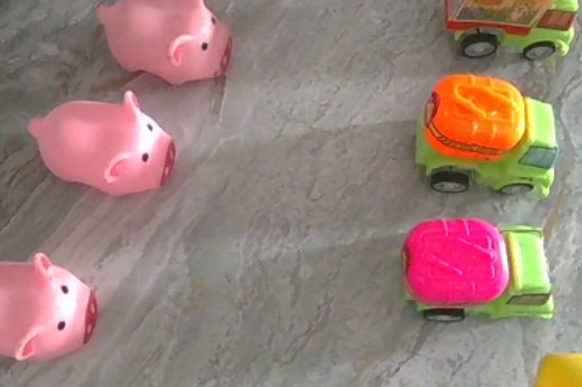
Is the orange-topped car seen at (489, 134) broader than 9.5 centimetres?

no

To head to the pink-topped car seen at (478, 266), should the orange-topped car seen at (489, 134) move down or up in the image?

down

